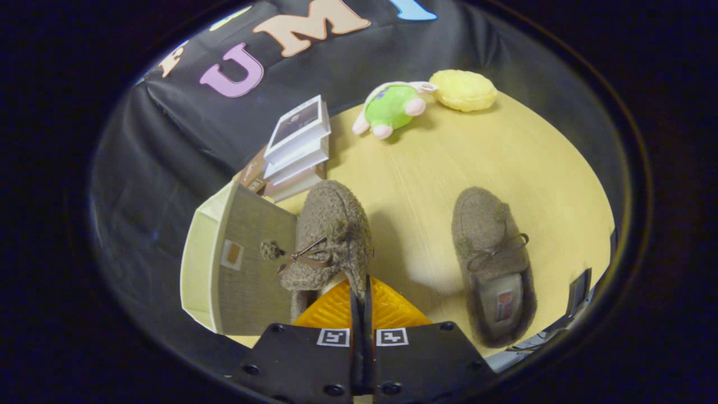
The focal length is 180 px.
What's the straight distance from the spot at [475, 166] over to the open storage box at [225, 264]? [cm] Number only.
42
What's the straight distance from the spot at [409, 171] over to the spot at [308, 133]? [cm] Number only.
23
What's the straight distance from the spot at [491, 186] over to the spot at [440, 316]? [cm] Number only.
24
